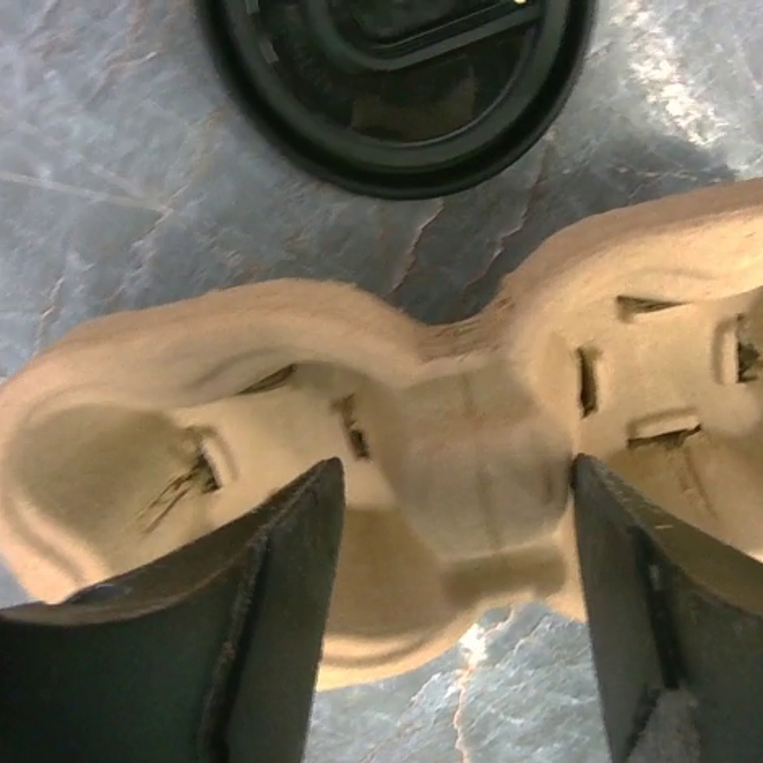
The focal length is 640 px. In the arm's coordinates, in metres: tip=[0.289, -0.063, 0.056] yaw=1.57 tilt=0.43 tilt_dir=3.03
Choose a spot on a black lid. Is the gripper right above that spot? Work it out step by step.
Black lid: at (398, 98)
Where the gripper would land: (456, 471)
Offset right in the picture ≈ -0.011 m
Offset up in the picture ≈ 0.079 m
Picture right, in the arm's axes = (cos(yaw), sin(yaw)) = (cos(1.57), sin(1.57)) = (0.001, 1.000)
Picture up, in the arm's axes = (-sin(yaw), cos(yaw)) = (-1.000, 0.001)
Move = offset right · picture right + offset up · picture up = -0.011 · (0.001, 1.000) + 0.079 · (-1.000, 0.001) = (-0.079, -0.011) m
New position = tip + move = (0.289, -0.063) + (-0.079, -0.011) = (0.210, -0.074) m
Distance to move = √((-0.079)² + (-0.011)²) = 0.080 m
Lined up (within 0.02 m)? 0.080 ≥ 0.02, so no
